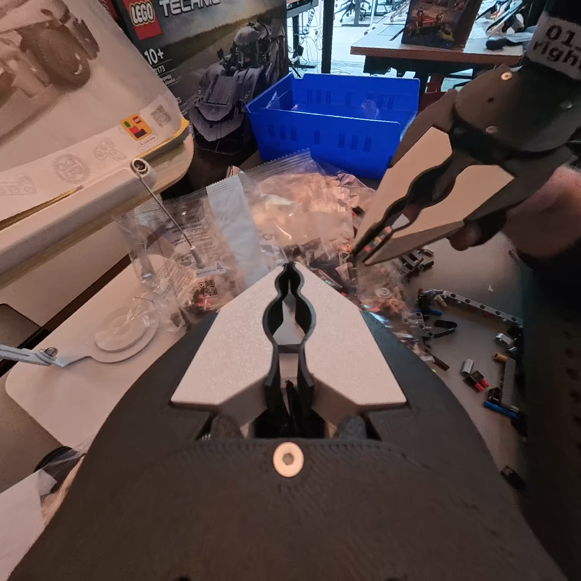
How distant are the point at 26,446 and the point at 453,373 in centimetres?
43.5

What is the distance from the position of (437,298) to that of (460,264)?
7.7 centimetres

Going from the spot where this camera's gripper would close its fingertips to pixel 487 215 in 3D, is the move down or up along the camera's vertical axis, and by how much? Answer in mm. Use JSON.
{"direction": "up", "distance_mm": 31}

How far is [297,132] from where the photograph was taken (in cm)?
45.2

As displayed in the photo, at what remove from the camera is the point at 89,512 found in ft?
0.149

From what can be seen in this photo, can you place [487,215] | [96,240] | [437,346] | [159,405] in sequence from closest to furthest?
[159,405] < [487,215] < [437,346] < [96,240]

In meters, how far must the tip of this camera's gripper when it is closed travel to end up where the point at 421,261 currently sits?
0.256

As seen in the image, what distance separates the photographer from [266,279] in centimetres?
11.6

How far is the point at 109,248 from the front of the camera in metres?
0.398

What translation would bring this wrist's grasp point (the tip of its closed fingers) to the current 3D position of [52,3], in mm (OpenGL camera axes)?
(-166, 184, -18)

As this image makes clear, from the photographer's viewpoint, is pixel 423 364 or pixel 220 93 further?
pixel 220 93

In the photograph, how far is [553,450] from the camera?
0.195 m

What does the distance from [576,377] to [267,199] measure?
41.0 cm

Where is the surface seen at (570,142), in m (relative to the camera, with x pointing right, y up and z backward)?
(0.456, 0.240, -0.397)

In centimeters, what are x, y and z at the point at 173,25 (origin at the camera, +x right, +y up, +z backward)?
(-15.4, 35.0, -32.1)

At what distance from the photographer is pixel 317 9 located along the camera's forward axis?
3.157 meters

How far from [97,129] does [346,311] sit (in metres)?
0.225

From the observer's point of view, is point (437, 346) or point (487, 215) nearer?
point (487, 215)

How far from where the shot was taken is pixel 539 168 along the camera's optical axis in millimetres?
147

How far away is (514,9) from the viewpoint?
1173 millimetres

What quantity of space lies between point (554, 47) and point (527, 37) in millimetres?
1761

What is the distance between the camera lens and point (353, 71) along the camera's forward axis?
3.076m

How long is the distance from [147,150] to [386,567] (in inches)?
10.17

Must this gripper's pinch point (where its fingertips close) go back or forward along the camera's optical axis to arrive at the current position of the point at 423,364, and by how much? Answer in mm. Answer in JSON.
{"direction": "back", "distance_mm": 78}

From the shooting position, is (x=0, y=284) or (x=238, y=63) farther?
(x=238, y=63)

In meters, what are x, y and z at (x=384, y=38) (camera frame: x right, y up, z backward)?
(0.502, 1.345, -1.303)

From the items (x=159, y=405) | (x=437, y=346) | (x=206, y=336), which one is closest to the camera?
(x=159, y=405)
